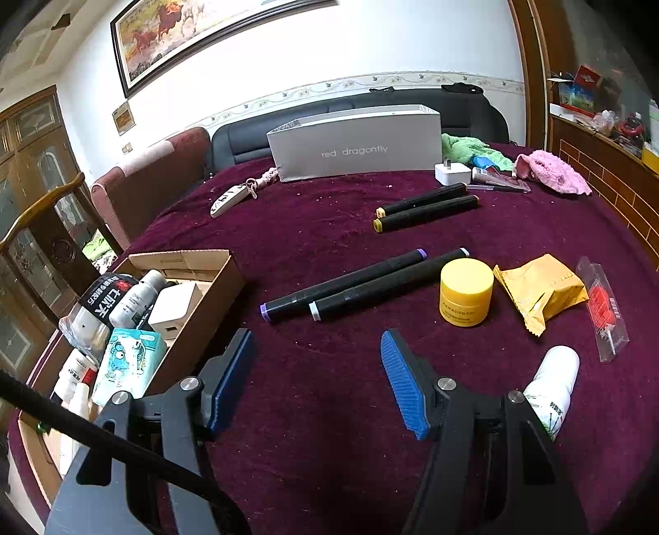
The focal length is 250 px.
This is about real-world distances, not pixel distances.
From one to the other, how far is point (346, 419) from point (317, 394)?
26 millimetres

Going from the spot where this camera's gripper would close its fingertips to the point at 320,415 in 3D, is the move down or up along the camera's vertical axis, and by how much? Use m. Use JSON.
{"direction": "down", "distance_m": 0.050}

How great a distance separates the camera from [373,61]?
110.8 centimetres

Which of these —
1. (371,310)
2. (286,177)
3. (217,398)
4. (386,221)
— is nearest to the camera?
(217,398)

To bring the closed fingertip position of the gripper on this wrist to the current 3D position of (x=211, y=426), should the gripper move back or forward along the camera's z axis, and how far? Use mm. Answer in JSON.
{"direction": "back", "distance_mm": 70}

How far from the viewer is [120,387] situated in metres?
0.13

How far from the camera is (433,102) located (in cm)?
105.5

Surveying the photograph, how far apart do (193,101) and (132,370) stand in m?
2.02

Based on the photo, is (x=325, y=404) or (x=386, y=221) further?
(x=386, y=221)

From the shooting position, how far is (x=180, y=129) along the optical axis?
1.59m

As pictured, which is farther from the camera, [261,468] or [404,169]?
[404,169]

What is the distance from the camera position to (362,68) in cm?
115.6

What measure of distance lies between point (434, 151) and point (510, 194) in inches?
5.41

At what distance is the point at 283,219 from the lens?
0.33 meters

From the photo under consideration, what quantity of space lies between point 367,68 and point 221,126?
1.04m

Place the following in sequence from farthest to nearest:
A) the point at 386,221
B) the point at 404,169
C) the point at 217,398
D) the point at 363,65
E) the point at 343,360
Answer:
the point at 363,65 > the point at 404,169 > the point at 386,221 > the point at 343,360 > the point at 217,398

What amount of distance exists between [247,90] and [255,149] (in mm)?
497

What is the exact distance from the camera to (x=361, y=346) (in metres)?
0.17

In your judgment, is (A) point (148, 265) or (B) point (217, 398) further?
(A) point (148, 265)

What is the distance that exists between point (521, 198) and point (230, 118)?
1.83 metres

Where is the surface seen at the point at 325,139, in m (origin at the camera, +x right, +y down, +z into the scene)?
(0.015, -0.208, 0.366)

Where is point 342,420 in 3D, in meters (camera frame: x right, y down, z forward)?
(0.015, 0.087, 0.128)

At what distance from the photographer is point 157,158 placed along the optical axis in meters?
1.17

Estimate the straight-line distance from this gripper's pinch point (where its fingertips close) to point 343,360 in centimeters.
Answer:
4.2

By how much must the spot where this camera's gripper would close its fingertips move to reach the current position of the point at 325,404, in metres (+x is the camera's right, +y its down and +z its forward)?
(0.004, 0.045, 0.009)

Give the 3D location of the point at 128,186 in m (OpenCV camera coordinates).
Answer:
(-0.988, -0.440, 1.008)

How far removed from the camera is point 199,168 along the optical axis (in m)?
1.54
